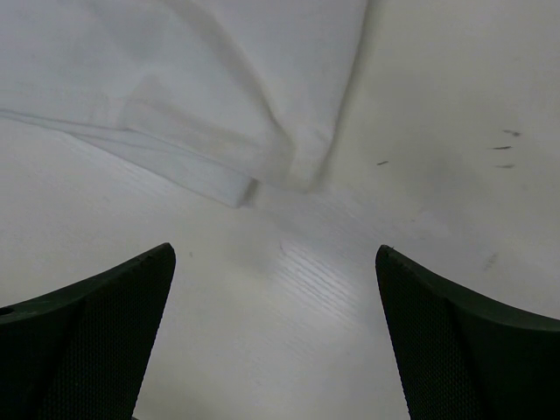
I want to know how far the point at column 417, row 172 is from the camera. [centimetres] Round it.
24 centimetres.

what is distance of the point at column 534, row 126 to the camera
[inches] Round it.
9 inches.

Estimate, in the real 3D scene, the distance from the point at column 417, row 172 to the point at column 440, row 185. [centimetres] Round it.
2 centimetres.

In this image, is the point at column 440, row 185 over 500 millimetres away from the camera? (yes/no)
No.

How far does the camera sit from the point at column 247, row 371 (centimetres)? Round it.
31 centimetres.

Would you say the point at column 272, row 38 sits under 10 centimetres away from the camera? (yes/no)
No.

